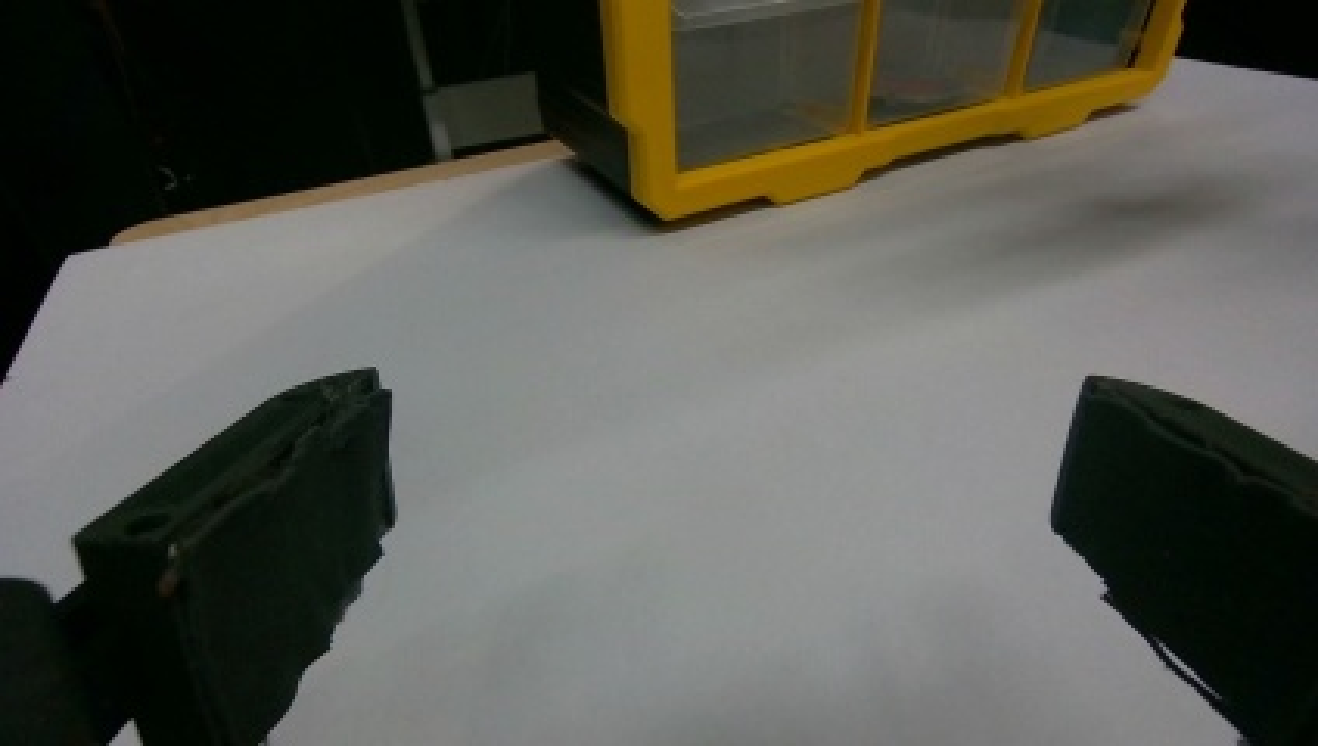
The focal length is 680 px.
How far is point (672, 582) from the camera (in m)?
0.172
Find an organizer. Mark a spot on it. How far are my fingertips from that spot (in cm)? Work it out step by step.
Where the fingertips would meet: at (716, 418), depth: about 11.4 cm
Organizer: at (728, 101), depth: about 32.6 cm
Forward = object depth - fingertip depth = 32.6 - 11.4 = 21.2 cm
Right of the fingertips: about 2.4 cm
Down from the fingertips: about -13.9 cm
Distance = sqrt(forward^2 + right^2 + down^2) = sqrt(21.2^2 + 2.4^2 + (-13.9)^2) = 25.5 cm
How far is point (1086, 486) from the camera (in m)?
0.085
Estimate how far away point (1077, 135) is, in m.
0.426
